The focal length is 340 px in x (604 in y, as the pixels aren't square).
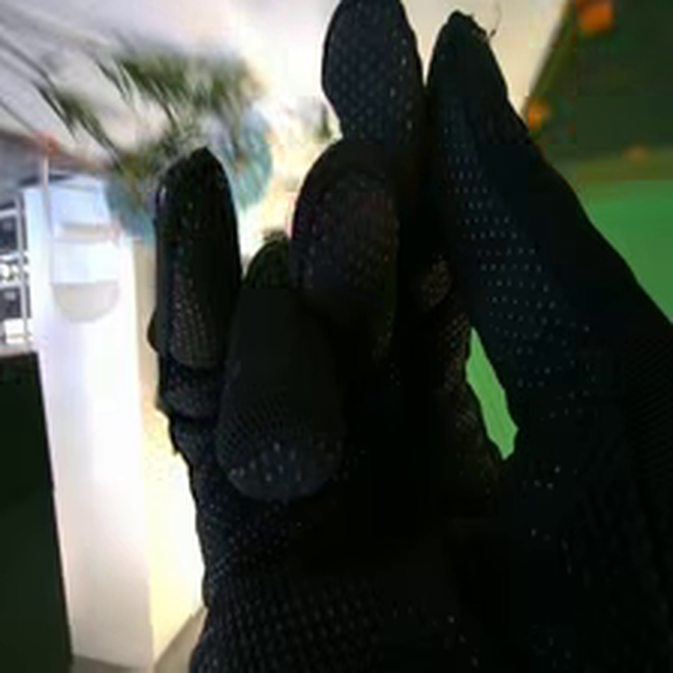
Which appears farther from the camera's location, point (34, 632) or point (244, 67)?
point (34, 632)

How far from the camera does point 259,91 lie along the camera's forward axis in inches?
6.74

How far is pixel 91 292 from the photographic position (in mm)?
2416

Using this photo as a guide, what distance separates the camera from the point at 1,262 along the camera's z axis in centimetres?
273.2

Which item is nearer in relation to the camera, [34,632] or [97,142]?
[97,142]

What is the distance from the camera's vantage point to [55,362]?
8.250ft

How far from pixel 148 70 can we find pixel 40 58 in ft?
0.138

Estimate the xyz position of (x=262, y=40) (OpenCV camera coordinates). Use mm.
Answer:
(-34, -72, 148)

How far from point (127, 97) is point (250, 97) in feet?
0.191

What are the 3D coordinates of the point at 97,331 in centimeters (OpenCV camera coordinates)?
(-181.6, -0.8, 252.5)

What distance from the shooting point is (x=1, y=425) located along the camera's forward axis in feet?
1.875

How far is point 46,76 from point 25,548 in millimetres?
670

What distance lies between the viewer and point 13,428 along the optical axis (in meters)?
0.584

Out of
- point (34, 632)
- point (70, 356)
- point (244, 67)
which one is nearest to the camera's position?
point (244, 67)

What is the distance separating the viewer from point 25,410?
1.968 feet

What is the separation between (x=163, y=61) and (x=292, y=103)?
6.4cm

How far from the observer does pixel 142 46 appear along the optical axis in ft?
0.462

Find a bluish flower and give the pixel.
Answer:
[241,157]
